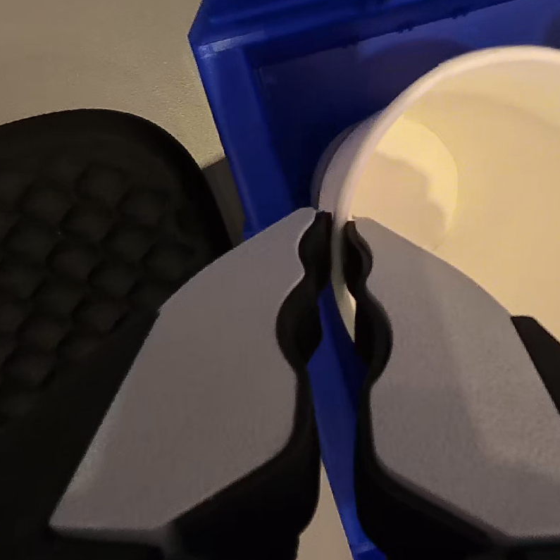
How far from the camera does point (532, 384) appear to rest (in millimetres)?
78

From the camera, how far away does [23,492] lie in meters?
0.070

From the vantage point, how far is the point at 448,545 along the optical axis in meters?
0.065

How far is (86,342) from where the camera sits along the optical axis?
233 mm

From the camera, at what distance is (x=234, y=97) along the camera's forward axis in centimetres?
18.0

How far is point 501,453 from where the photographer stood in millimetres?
70
